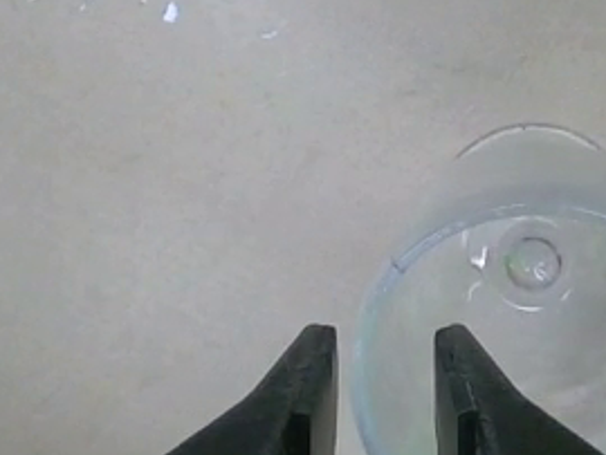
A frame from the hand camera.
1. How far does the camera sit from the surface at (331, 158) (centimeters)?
Estimated at 31.5 centimeters.
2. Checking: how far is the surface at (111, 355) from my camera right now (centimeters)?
34.7 centimeters or so.
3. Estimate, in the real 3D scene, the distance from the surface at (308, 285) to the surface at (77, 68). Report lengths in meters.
About 0.116 meters apart.
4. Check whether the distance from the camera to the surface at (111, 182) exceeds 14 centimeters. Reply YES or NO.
YES.
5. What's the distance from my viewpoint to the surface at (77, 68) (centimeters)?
It's about 33.4 centimeters away.
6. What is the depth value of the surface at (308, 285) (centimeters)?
It's about 32.4 centimeters away.
